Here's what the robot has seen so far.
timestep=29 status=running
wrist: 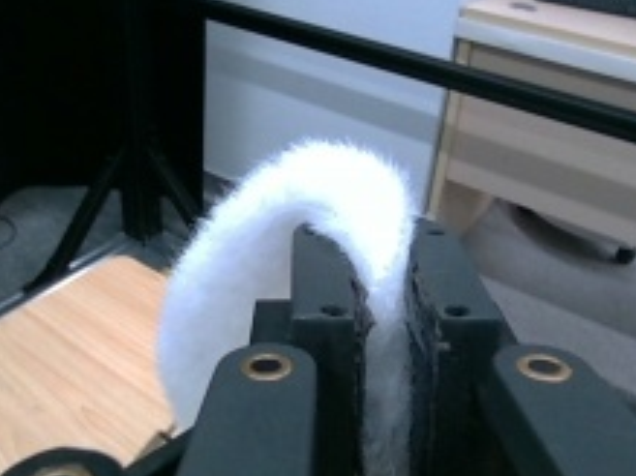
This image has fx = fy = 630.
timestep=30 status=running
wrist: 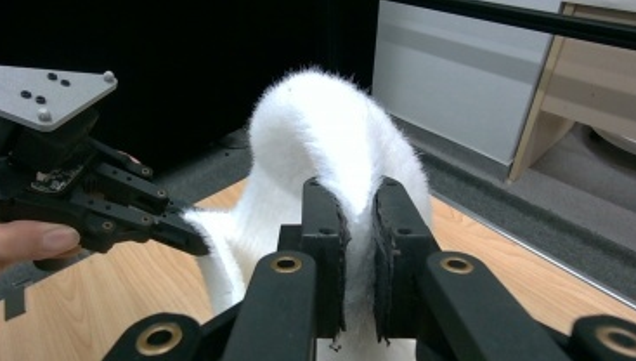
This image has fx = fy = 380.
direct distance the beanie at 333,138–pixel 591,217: 1.54 metres
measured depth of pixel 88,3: 1.10 metres
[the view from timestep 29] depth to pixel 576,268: 1.80 metres
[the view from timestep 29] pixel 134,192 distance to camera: 1.69 metres
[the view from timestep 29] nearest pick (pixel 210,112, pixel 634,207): Pixel 634,207
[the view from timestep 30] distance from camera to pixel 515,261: 0.47 metres
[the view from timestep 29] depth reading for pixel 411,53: 1.11 metres
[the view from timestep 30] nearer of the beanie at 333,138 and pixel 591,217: The beanie at 333,138
